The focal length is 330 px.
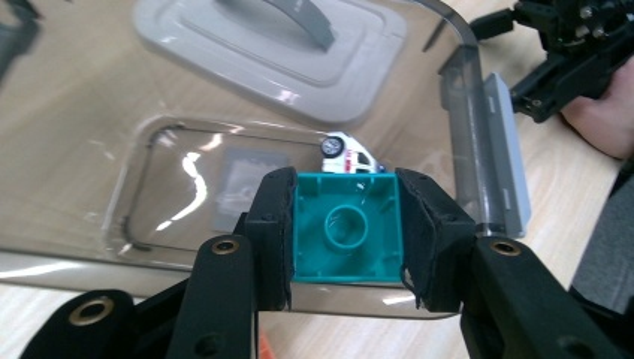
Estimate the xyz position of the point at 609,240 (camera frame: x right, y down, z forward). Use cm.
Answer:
(88.0, 18.2, 96.9)

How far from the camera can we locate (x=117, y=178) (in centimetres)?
25.2

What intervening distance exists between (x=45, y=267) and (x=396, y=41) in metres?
0.322

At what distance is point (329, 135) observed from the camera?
235 millimetres

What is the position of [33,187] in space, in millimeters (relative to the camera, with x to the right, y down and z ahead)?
(-214, 6, 243)

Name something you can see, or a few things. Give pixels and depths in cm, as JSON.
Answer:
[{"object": "teal building brick", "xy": [344, 228], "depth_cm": 10.6}]

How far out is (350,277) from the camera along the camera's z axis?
0.094 metres

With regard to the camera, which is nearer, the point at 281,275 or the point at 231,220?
the point at 281,275

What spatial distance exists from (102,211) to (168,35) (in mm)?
171

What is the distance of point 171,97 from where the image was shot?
0.284 m

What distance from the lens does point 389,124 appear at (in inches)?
11.72

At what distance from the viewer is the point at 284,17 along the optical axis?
31.8cm

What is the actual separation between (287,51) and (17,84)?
0.233m

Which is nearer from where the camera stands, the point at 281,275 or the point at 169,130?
the point at 281,275

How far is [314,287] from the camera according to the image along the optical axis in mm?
101

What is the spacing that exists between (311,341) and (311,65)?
232 millimetres

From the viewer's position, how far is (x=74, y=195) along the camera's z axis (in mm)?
244

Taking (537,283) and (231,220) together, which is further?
(231,220)
